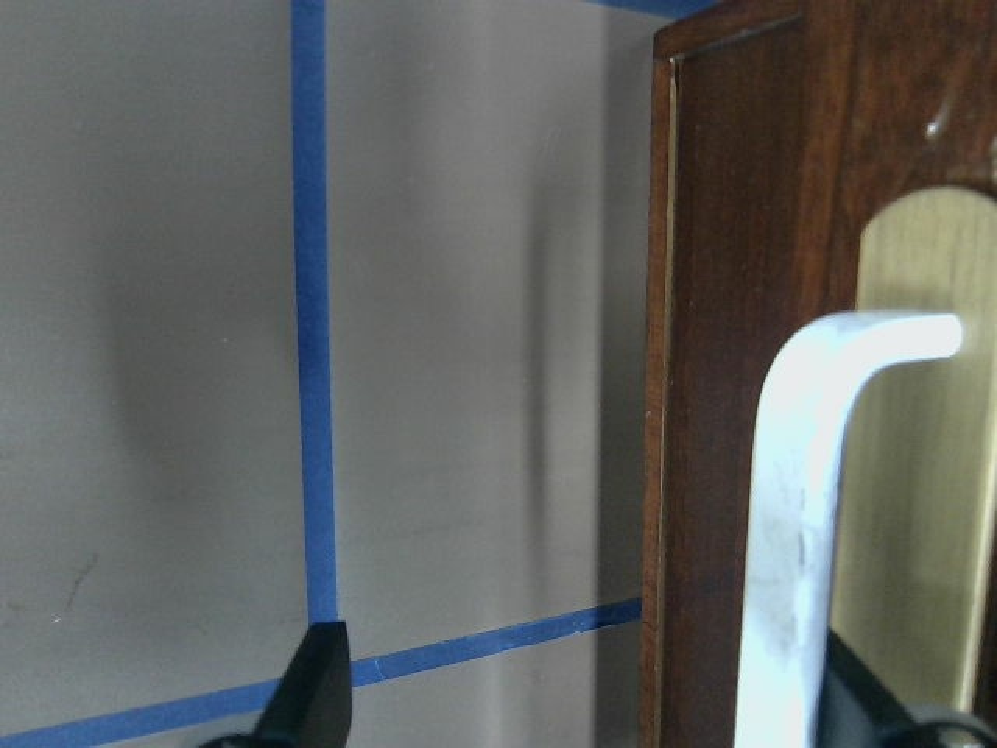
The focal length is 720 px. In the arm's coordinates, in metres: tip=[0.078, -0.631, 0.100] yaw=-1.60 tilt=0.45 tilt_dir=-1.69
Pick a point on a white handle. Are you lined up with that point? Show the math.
White handle: pixel (810, 515)
Where the gripper would land: (410, 500)
Gap right in the picture ≈ 0.025 m
Gap up in the picture ≈ 0.037 m, ignoring height (the point only appears below the landing spot because of the viewpoint)
Picture right, in the arm's axes = (cos(yaw), sin(yaw)) = (cos(-1.60), sin(-1.60)) = (-0.029, -1.000)
Picture up, in the arm's axes = (-sin(yaw), cos(yaw)) = (1.000, -0.029)
Move = gap right × picture right + gap up × picture up = 0.025 × (-0.029, -1.000) + 0.037 × (1.000, -0.029) = (0.036, -0.026) m
New position = tip + move = (0.078, -0.631) + (0.036, -0.026) = (0.114, -0.657) m
Distance to move = √(0.036² + (-0.026)²) = 0.044 m
Lined up (within 0.02 m)? 0.044 ≥ 0.02, so no
